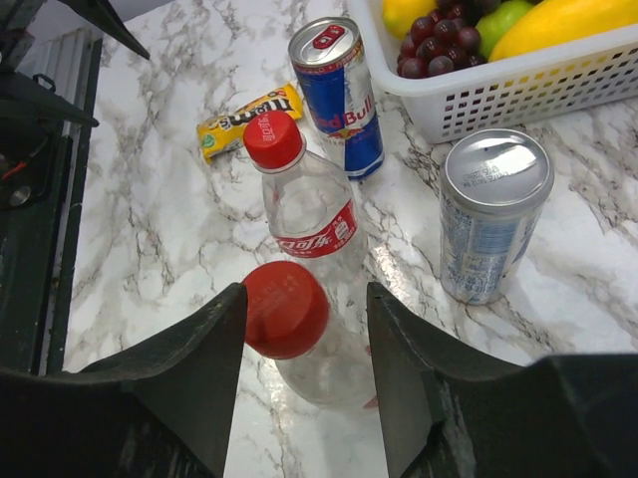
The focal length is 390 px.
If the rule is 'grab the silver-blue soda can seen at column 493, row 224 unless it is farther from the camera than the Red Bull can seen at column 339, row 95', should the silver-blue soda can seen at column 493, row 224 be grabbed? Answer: yes
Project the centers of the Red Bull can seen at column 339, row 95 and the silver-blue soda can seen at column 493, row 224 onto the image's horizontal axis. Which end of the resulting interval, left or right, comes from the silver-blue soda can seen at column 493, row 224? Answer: right
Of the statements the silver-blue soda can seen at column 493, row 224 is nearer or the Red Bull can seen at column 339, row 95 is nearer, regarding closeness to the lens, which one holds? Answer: the silver-blue soda can is nearer
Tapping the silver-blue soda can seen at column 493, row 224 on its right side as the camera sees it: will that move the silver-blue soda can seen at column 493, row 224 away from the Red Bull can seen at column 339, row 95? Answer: no
